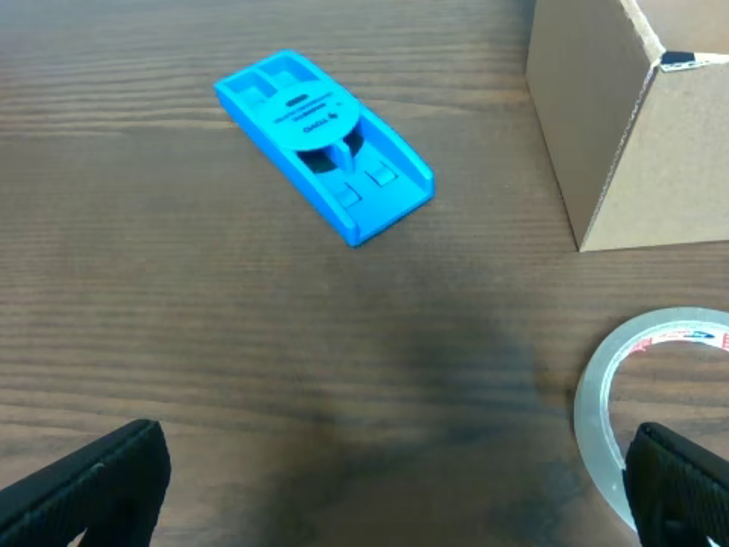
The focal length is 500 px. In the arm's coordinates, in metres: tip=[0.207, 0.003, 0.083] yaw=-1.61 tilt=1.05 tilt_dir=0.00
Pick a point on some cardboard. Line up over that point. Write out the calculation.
Cardboard: at (711, 149)
Where the gripper would land: (408, 518)
Gap right in the picture: about 0.113 m
Gap up in the picture: about 0.111 m
Picture right, in the arm's axes = (cos(yaw), sin(yaw)) = (cos(-1.61), sin(-1.61)) = (-0.039, -0.999)
Picture up, in the arm's axes = (-sin(yaw), cos(yaw)) = (0.999, -0.039)
Move = gap right * picture right + gap up * picture up = 0.113 * (-0.039, -0.999) + 0.111 * (0.999, -0.039) = (0.106, -0.117) m
Target = tip + move = (0.207, 0.003) + (0.106, -0.117) = (0.313, -0.114) m
Distance to move = sqrt(0.106^2 + (-0.117)^2) = 0.158 m
Already lined up (within 0.02 m)? 0.158 >= 0.02, so no
